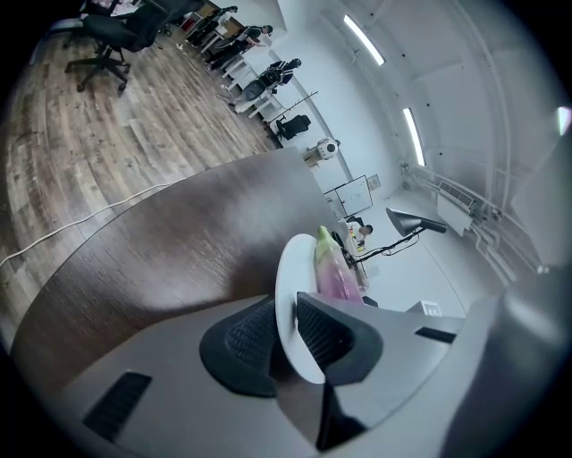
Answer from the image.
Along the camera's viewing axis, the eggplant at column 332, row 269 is 0.5 ft out.
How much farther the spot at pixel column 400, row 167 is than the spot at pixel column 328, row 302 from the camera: 10.2 ft.
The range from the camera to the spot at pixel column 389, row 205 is 11.4 ft.
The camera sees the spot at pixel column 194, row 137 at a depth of 3.3 ft.
